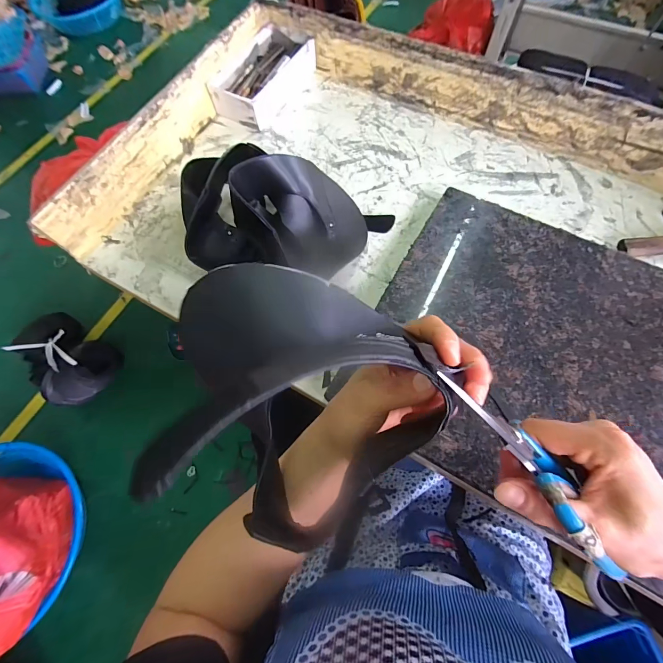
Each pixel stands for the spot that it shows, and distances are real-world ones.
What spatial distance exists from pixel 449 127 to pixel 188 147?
453 mm

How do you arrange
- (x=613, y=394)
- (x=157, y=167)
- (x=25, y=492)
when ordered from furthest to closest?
(x=25, y=492) > (x=157, y=167) > (x=613, y=394)

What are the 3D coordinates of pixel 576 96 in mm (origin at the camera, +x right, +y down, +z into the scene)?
(358, -344, 494)

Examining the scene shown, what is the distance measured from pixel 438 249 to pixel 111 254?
0.481 meters

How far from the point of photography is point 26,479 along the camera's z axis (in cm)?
120.0

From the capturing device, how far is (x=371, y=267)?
0.477 meters

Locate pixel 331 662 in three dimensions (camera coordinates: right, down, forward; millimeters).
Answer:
(0, 197, 201)

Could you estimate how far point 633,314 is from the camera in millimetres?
411

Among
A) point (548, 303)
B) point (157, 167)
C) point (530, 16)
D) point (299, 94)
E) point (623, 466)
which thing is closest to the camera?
point (623, 466)

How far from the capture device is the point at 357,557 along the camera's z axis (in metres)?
0.428

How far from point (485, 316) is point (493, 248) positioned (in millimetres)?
103

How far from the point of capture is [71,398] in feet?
3.972

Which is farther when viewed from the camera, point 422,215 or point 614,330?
point 422,215

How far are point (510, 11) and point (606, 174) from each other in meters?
1.439

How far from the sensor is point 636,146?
504mm

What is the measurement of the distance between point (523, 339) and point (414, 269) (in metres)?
0.156

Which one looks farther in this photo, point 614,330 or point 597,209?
point 597,209

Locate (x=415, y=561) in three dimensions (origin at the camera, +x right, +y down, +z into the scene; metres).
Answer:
(0.102, 0.277, 0.408)

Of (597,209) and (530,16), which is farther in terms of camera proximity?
(530,16)

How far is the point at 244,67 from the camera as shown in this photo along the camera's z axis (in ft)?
2.046

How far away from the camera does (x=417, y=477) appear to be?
0.532 metres

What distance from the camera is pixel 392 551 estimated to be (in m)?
0.425

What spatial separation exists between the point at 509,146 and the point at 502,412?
0.447m
